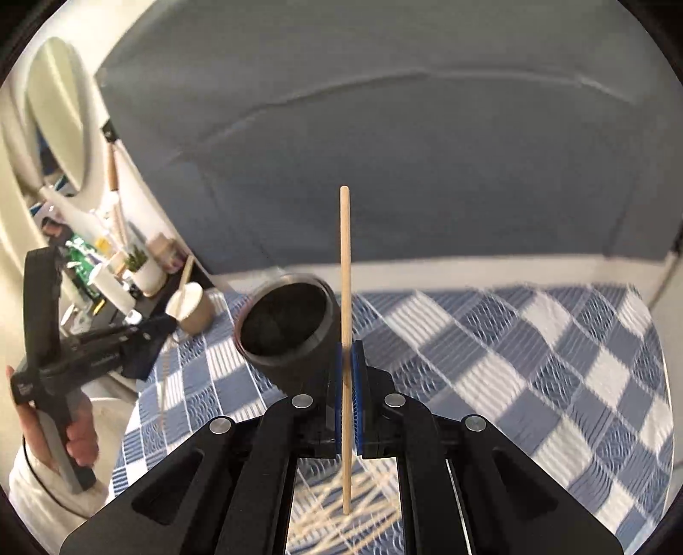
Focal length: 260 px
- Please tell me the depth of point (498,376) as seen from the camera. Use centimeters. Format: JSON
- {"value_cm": 28.4}
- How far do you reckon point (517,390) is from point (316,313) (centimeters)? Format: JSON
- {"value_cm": 27.5}
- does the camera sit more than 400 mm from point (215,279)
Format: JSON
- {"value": true}
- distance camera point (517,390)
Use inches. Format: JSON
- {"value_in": 10.2}
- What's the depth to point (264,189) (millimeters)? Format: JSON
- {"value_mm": 412}
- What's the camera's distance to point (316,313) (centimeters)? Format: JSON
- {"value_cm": 29.2}
